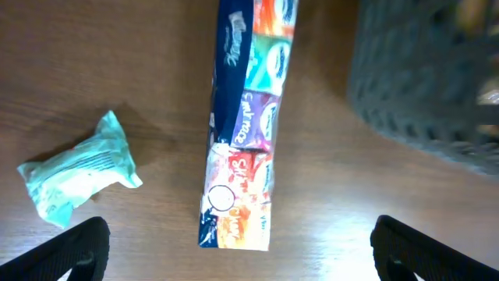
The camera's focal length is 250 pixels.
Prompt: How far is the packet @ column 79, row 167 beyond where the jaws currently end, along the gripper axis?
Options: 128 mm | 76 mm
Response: 128 mm

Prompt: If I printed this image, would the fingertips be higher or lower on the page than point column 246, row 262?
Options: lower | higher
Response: higher

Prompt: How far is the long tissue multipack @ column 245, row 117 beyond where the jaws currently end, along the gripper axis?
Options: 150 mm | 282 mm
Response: 150 mm

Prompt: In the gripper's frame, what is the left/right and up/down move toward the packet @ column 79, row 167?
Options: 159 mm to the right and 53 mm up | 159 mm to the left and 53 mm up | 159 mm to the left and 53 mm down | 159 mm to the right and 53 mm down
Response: 159 mm to the left and 53 mm down

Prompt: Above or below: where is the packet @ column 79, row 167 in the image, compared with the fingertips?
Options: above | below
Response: above

